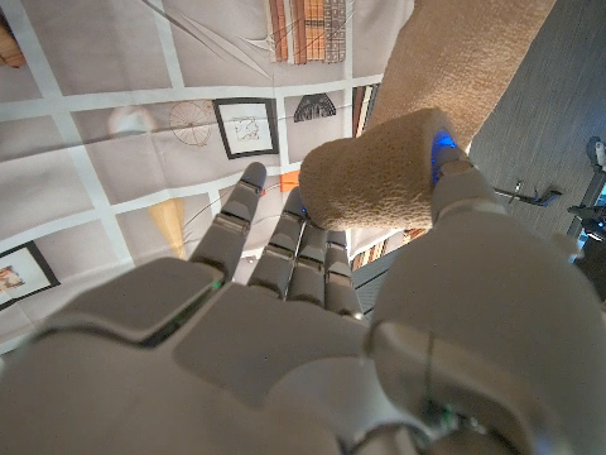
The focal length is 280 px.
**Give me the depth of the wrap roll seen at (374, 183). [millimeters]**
approx. 117 millimeters

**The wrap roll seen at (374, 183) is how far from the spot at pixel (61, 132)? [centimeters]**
approx. 44.1 centimeters

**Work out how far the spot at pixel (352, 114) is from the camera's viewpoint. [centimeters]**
approx. 67.1 centimeters

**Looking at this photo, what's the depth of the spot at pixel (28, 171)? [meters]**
approx. 0.388 meters

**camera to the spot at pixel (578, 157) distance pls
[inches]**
approx. 53.9 inches

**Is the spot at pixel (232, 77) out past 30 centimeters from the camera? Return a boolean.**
true

